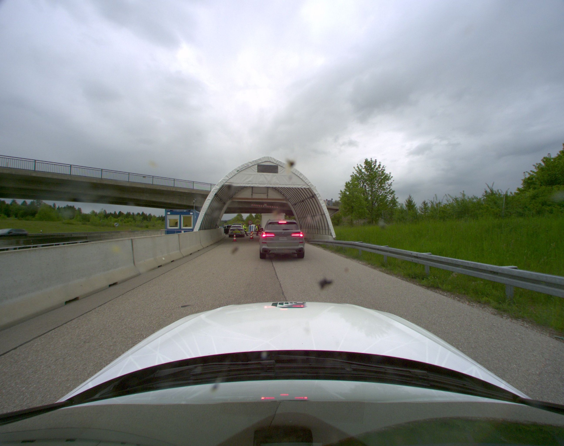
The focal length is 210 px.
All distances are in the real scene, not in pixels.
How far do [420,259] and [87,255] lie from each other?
8.41 metres

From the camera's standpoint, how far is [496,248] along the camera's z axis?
627 cm

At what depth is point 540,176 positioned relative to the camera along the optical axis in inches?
519

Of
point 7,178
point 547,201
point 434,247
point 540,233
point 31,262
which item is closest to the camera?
point 31,262

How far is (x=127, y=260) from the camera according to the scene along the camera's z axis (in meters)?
6.30

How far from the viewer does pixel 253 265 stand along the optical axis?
25.7ft

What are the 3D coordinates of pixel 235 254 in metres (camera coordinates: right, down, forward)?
(-2.56, 1.63, 10.66)

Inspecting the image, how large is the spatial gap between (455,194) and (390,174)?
1783 cm

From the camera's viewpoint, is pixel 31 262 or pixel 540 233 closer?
pixel 31 262

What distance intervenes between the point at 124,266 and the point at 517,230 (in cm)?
1249

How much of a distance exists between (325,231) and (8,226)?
76488 millimetres

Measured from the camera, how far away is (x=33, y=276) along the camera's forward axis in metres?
3.81

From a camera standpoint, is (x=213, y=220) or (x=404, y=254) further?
(x=213, y=220)

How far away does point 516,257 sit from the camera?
18.6ft

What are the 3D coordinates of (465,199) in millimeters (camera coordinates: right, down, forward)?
(13218, -1597, 15565)

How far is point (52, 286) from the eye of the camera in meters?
4.12

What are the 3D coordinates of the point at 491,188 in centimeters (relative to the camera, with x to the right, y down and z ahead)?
(1465, -230, 1505)

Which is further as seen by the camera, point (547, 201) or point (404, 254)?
point (547, 201)

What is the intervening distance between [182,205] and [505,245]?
125ft

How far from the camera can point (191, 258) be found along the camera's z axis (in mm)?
9656

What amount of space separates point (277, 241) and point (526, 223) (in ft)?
27.5

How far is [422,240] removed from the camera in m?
8.76

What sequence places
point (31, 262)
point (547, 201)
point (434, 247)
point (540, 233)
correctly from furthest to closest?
point (547, 201), point (434, 247), point (540, 233), point (31, 262)
